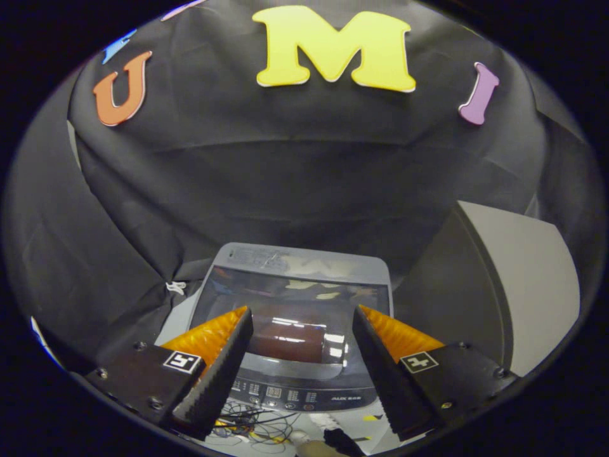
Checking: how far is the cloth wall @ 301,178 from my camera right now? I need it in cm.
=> 57.8 centimetres.
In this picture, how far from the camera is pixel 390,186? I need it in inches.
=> 23.0 inches.
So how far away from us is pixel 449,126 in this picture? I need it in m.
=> 0.392 metres.
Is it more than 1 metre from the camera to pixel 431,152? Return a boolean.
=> False
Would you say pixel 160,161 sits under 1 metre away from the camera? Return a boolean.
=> True
